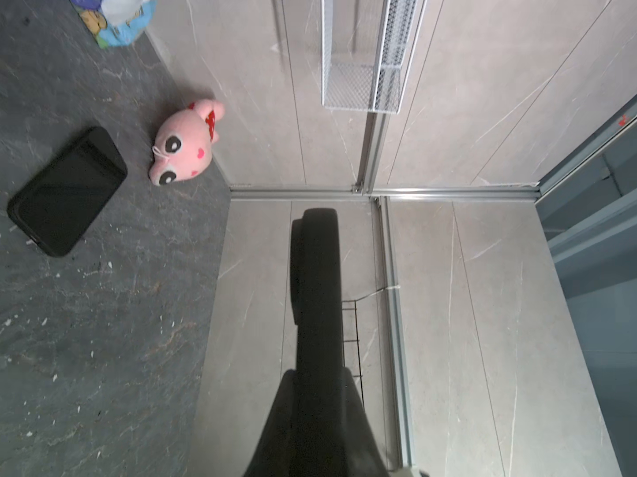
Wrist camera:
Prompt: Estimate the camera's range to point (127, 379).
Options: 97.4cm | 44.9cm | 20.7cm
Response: 44.9cm

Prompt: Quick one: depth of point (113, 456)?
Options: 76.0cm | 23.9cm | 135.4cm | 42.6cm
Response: 42.6cm

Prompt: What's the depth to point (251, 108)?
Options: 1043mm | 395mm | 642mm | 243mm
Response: 642mm

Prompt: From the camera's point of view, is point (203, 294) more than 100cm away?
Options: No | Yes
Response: No

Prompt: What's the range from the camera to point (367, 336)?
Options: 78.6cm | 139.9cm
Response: 78.6cm

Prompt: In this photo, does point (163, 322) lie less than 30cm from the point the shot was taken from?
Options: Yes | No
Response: No

